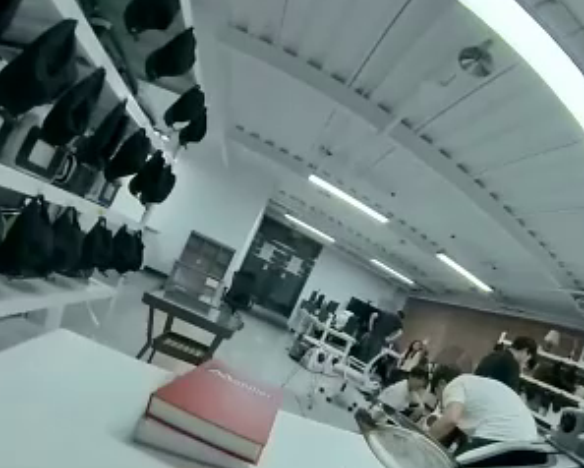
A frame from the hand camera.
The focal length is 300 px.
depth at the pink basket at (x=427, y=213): Not in the image.
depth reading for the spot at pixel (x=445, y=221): 3.9 metres.
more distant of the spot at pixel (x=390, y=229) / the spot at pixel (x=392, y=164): The spot at pixel (x=390, y=229).
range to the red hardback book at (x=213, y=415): 0.3 metres.
